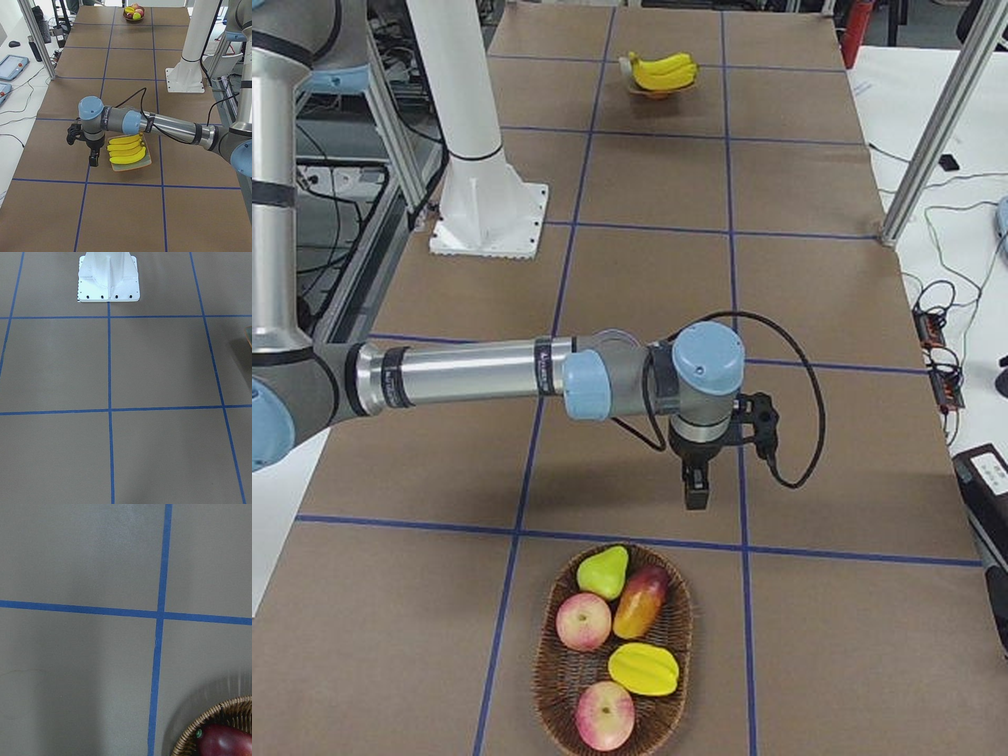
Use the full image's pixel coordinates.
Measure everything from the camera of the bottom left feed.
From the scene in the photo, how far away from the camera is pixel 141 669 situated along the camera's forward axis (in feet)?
1.124

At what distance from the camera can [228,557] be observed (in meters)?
0.345

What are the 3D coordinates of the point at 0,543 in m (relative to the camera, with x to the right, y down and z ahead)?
(-0.179, -0.124, 0.337)

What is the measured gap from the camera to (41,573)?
339 mm

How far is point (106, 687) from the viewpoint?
13.44 inches

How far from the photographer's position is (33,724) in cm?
33.8

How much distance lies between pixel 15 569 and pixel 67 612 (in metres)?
0.096

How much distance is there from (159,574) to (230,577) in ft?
0.322

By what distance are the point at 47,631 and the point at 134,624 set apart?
4.88 inches

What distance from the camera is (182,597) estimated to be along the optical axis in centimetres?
34.4

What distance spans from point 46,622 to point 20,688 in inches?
3.95

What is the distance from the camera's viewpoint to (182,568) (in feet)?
1.128

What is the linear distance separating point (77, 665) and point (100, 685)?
43 millimetres

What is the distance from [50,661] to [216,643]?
0.234 meters

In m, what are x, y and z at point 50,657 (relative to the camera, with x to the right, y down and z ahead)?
(-0.107, 0.038, 0.339)

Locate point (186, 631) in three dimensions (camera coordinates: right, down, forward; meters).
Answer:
(0.085, 0.002, 0.344)

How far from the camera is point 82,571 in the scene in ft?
1.116

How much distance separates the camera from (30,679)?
0.338 meters
